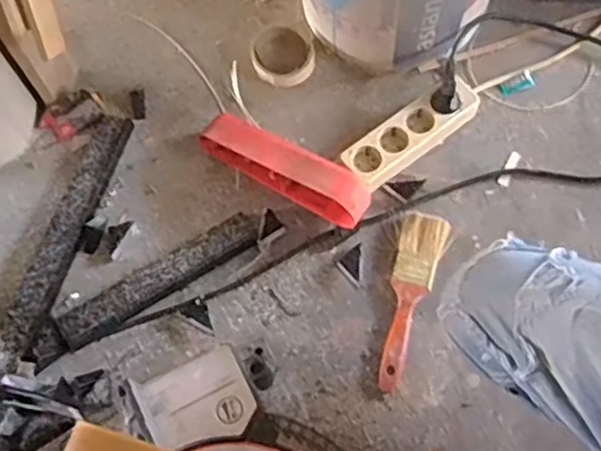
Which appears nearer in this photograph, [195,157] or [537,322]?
[537,322]

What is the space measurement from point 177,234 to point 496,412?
43.5 cm

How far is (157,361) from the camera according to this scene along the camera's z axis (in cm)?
81.1

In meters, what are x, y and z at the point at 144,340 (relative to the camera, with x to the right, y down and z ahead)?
(-0.185, 0.137, 0.821)

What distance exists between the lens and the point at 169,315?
2.724 ft

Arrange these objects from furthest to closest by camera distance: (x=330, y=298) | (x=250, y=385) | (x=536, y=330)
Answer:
1. (x=330, y=298)
2. (x=250, y=385)
3. (x=536, y=330)

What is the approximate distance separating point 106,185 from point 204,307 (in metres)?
0.21

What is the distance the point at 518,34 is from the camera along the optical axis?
956 mm

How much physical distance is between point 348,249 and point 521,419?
275 millimetres

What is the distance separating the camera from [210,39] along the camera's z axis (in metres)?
0.99

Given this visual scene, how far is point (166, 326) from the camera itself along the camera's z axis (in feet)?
2.71

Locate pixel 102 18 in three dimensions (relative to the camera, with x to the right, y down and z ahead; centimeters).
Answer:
(-29.2, -30.7, 102.0)

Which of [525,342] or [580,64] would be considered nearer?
[525,342]

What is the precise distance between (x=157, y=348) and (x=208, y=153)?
10.30 inches

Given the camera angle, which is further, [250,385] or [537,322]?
[250,385]

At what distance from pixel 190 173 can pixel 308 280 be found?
218 mm

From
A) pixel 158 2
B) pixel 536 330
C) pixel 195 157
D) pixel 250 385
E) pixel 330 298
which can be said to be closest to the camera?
pixel 536 330

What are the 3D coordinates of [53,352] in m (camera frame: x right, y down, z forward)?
(-0.288, 0.149, 0.806)

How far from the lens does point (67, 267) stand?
0.85 meters

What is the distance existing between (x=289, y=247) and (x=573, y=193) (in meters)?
0.36

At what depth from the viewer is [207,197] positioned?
89.4cm

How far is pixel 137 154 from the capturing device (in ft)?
3.02

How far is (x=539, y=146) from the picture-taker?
890 mm
